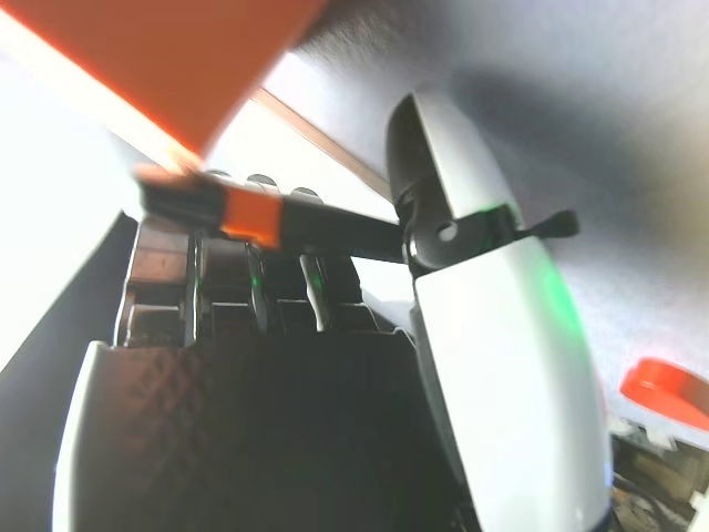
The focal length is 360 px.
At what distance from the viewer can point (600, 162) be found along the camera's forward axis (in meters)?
0.093

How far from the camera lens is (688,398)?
0.169 m

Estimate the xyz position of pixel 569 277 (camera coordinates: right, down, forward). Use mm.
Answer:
(97, -4, 158)

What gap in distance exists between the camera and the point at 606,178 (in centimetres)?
9.7

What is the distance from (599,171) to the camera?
0.313 feet

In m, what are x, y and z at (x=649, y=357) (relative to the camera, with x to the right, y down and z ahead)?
(0.158, 0.039, 0.183)

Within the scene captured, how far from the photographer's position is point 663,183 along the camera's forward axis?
0.086 metres

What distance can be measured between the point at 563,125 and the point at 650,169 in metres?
0.024

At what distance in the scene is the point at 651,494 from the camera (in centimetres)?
119.6

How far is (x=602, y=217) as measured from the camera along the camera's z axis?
111 mm

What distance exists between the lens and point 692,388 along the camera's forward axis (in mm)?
169

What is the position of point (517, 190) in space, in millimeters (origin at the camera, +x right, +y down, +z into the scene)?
(58, -34, 125)

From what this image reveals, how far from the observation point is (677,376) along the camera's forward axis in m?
0.172
